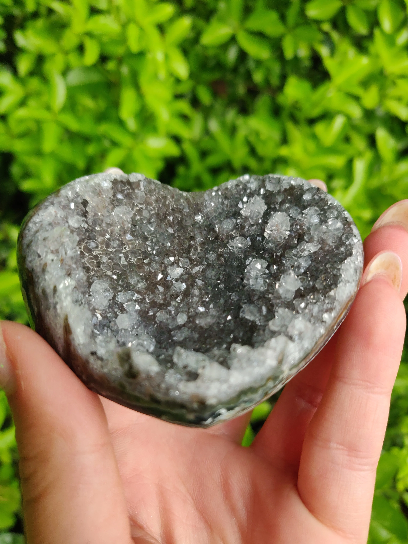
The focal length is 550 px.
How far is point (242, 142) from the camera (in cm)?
20.5
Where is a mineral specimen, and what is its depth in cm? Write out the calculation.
Location: (187, 287)
Edges: (24, 290), (358, 282)
Size in the image = √((358 - 24)² + (290 - 282)²) = 334 px
Real size ≈ 8.2 cm
Distance = focal length · real size / size in the image = 550 · 8.2 / 334 = 13.5 cm
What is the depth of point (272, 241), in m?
0.14
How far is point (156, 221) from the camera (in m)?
0.15
